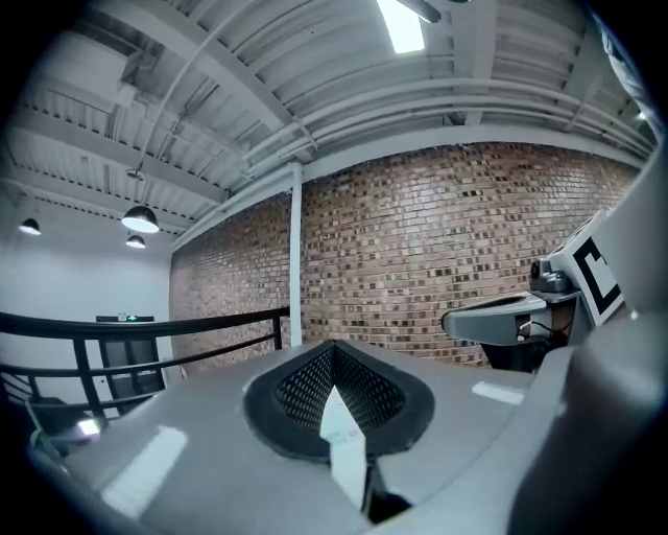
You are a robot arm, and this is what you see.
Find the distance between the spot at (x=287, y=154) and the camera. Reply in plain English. The distance between the lens and the spot at (x=287, y=154) is 1.45 m.
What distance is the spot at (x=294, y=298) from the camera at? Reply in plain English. From the lens, the spot at (x=294, y=298) is about 1.34 m away.
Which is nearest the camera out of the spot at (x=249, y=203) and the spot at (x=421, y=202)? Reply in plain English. From the camera's viewpoint, the closer of the spot at (x=249, y=203) and the spot at (x=421, y=202) is the spot at (x=421, y=202).
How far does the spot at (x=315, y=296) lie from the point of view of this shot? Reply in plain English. The scene depth at the spot at (x=315, y=296) is 1.45 m.
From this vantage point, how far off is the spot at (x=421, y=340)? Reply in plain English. The camera is separated from the spot at (x=421, y=340) by 1.04 m.
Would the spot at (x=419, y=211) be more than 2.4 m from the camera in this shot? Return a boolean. False
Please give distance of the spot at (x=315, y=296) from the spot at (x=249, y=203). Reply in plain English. The straight-line distance between the spot at (x=315, y=296) and the spot at (x=249, y=203) is 1.72 m.
